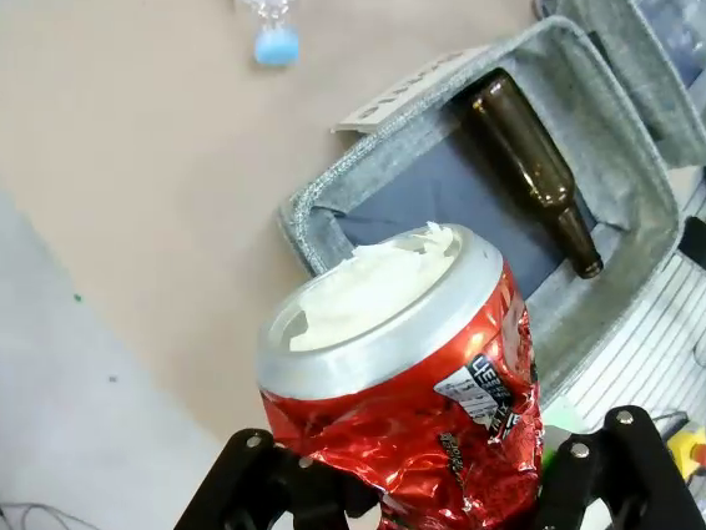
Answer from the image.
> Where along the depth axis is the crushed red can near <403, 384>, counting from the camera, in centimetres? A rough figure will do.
Approx. 9cm
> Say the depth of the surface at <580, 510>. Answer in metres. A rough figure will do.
Approx. 0.08m
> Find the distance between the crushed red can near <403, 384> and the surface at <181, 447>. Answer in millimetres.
Approx. 1208mm
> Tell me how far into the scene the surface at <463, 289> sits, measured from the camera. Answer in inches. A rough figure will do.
Approx. 3in
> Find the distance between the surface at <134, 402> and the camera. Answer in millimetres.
Approx. 1065mm
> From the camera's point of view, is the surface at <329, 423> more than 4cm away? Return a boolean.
True
